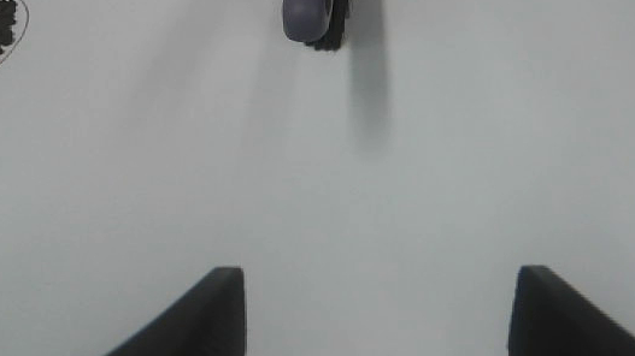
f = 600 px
Relative to the TCP, is the handle near (307,6) off to the right? (yes/no)
No
Please tell me how far I should go up or down in the gripper's own frame to center on the handle near (307,6). Round it.
Up: 3 centimeters
Determine the axial distance between the fingertips and the handle near (307,6). Round it.
Approximately 26 centimeters
